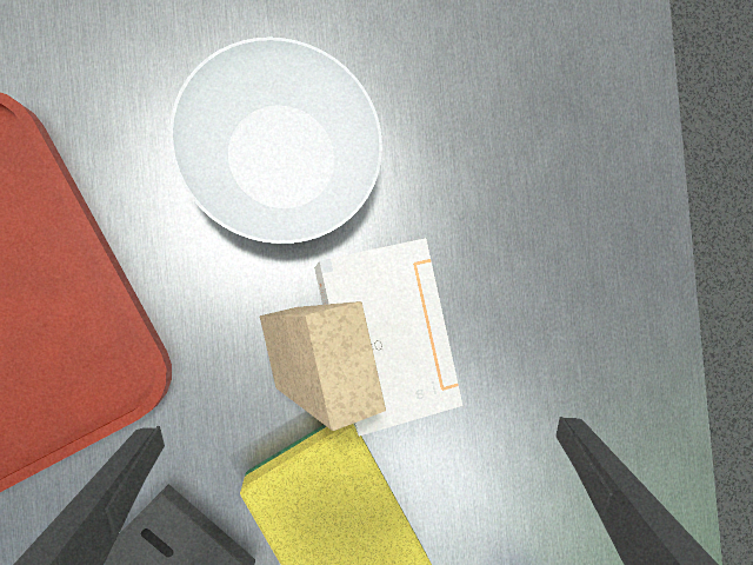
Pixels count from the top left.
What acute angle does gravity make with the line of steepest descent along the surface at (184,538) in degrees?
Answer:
90
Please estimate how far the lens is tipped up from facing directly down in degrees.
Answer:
11
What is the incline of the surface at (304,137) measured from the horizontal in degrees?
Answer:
0
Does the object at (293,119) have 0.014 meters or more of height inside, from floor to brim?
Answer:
Yes.
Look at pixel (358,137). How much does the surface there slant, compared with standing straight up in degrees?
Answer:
40
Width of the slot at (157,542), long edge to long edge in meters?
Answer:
0.005
